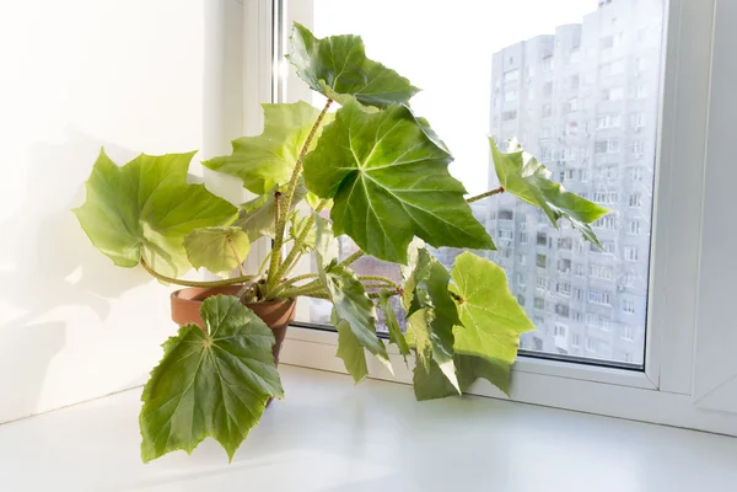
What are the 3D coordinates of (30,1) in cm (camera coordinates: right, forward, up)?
(-48, 73, 34)

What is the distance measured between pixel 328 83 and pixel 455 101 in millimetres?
347

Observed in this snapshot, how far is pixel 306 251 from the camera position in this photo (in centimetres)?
83

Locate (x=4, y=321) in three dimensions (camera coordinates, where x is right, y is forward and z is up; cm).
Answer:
(-51, 72, -11)

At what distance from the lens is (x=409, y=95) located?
726 mm

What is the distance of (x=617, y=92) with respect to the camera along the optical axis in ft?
2.84

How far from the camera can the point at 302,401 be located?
2.92 ft

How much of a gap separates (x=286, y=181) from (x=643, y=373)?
2.15 feet

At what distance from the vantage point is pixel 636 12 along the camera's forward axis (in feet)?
2.78

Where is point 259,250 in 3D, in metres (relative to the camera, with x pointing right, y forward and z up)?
(-0.24, 1.15, -0.01)

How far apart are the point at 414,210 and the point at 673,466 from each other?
0.49 metres

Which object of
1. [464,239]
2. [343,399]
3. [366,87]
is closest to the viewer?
[464,239]

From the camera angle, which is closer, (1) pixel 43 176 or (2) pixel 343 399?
(1) pixel 43 176

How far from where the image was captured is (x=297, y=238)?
0.79 metres

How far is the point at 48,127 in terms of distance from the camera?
30.0 inches

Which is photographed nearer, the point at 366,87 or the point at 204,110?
the point at 366,87

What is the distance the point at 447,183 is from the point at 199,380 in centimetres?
37

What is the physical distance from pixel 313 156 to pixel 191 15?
584 millimetres

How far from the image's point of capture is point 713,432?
787 mm

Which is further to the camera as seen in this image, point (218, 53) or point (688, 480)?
point (218, 53)

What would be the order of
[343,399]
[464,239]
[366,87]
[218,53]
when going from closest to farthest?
[464,239] < [366,87] < [343,399] < [218,53]

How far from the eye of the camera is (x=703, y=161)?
0.77 metres

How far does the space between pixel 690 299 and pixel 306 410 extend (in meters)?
0.62
